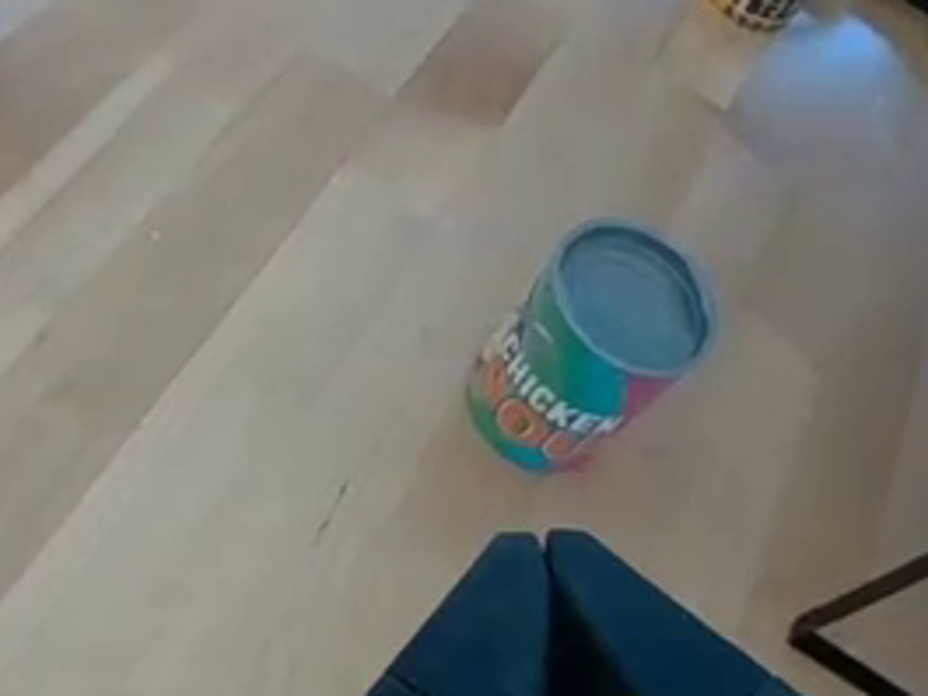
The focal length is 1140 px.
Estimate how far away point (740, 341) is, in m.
0.523
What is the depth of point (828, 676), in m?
0.453
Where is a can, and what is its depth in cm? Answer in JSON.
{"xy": [607, 337], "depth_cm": 39.3}
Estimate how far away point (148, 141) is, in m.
0.463
